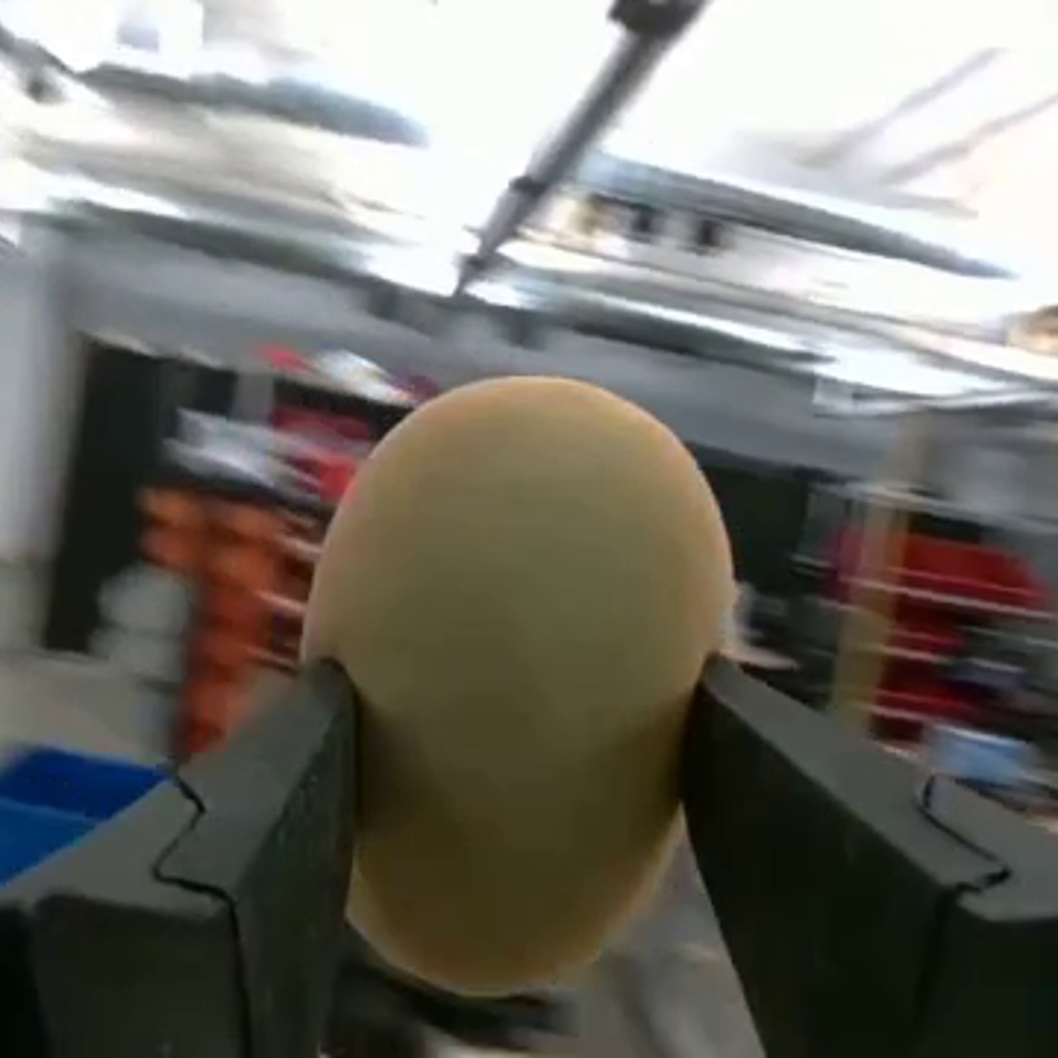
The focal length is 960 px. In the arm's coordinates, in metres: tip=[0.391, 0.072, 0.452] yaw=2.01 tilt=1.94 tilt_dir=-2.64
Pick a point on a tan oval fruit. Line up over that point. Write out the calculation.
Tan oval fruit: pixel (521, 662)
Where the gripper would land: (469, 953)
Error right in the picture ~ -0.001 m
Error up in the picture ~ -0.014 m, after correcting for the viewing angle (in raw pixels, the point is above the landing spot)
Picture right, in the arm's axes = (cos(yaw), sin(yaw)) = (cos(2.01), sin(2.01)) = (-0.425, 0.905)
Picture up, in the arm's axes = (-sin(yaw), cos(yaw)) = (-0.905, -0.425)
Move = error right * picture right + error up * picture up = -0.001 * (-0.425, 0.905) + (-0.014) * (-0.905, -0.425) = (0.013, 0.005) m
New position = tip + move = (0.391, 0.072) + (0.013, 0.005) = (0.404, 0.077) m
Distance to move = sqrt(0.013**2 + 0.005**2) = 0.014 m
Lined up already (within 0.02 m)? 0.014 < 0.02, so yes
